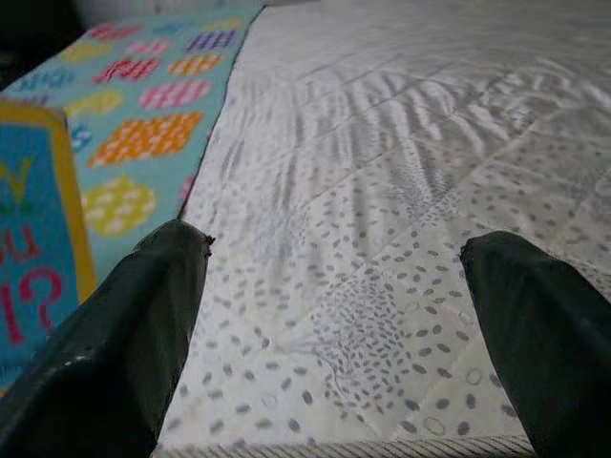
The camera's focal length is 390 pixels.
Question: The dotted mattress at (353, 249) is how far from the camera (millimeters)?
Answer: 325

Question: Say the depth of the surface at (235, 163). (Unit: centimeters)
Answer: 46.5

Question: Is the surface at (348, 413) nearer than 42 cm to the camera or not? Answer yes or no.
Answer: yes

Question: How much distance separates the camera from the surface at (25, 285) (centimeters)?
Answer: 25.2

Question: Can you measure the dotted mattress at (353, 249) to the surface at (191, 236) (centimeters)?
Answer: 24.4

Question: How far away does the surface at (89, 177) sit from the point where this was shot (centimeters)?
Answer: 47.7

